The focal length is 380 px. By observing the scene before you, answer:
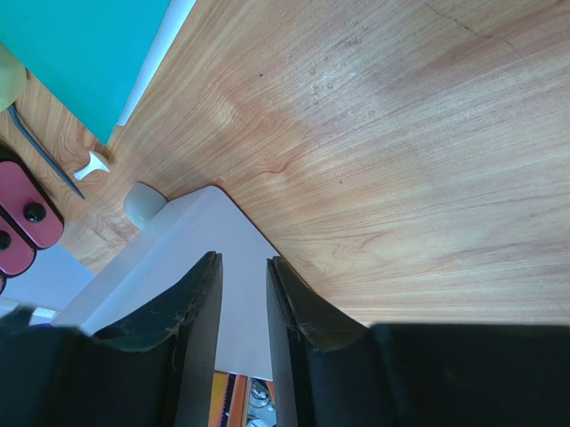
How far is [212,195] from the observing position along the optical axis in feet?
0.888

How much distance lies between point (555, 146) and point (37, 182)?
0.594 m

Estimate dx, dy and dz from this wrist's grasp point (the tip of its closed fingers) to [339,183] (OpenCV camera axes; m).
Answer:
(0.046, -0.033, 0.062)

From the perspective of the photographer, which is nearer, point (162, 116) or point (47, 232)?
point (162, 116)

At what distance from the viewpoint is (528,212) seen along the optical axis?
16.8 centimetres

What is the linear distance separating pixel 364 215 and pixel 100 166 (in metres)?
0.257

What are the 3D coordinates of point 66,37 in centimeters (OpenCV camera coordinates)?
(-12.2, -9.8, 19.9)

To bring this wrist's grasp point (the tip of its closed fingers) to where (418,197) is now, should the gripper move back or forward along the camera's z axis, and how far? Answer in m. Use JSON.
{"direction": "forward", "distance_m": 0.042}

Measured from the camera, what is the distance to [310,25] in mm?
152

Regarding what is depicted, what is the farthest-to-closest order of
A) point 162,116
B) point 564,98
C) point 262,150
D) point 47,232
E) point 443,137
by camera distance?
1. point 47,232
2. point 162,116
3. point 262,150
4. point 443,137
5. point 564,98

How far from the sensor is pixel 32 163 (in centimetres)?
47.1

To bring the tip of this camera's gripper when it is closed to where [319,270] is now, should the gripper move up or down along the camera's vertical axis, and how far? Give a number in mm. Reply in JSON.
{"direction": "down", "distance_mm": 26}

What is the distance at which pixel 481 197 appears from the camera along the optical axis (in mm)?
173

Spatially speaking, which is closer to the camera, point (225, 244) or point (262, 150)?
point (262, 150)

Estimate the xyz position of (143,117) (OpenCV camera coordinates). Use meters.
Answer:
(-0.099, -0.068, 0.259)

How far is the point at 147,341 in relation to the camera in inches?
2.49

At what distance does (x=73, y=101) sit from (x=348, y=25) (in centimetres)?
20.1

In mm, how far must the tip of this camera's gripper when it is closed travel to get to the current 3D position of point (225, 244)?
123

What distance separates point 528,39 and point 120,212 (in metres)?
0.405

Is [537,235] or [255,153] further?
[255,153]

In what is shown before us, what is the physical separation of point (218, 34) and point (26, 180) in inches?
18.23

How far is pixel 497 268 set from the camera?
19.9cm

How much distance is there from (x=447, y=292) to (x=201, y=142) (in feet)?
0.573

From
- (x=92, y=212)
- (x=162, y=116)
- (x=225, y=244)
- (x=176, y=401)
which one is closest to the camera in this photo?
(x=176, y=401)

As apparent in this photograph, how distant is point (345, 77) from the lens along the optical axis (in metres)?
0.162

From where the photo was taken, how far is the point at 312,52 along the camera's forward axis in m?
0.161

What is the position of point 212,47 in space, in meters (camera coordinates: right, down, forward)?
(-0.036, -0.082, 0.184)
